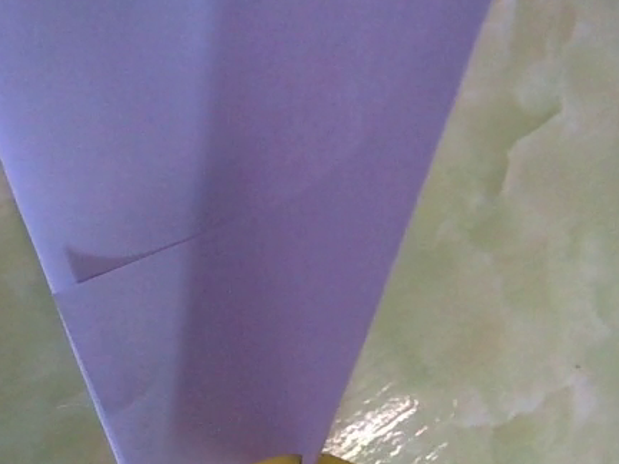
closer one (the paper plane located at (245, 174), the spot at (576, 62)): the paper plane located at (245, 174)
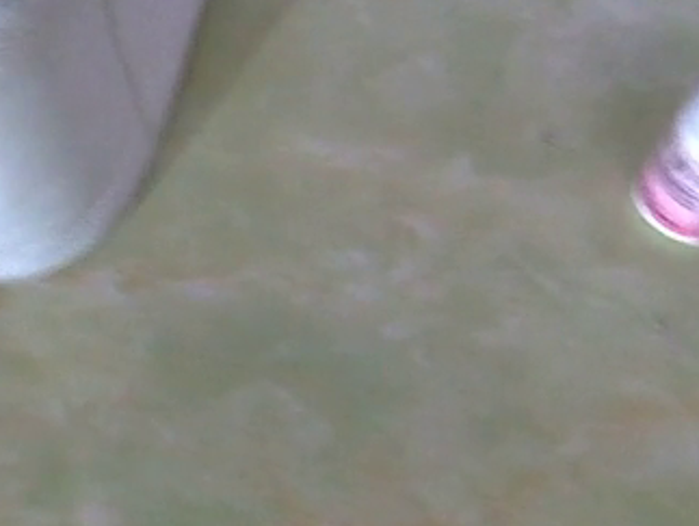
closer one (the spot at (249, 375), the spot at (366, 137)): the spot at (249, 375)
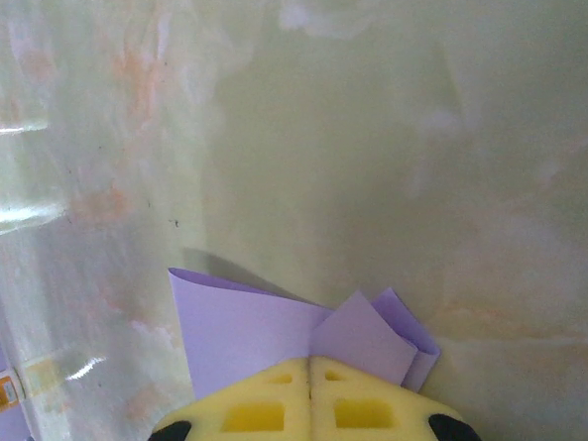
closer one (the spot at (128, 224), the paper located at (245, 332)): the paper located at (245, 332)
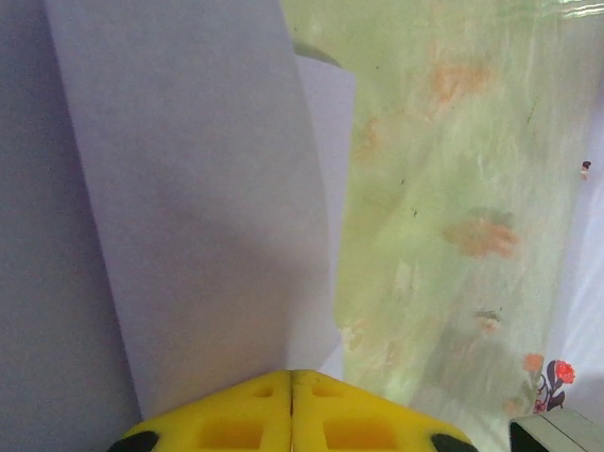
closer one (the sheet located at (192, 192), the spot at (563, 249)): the sheet located at (192, 192)
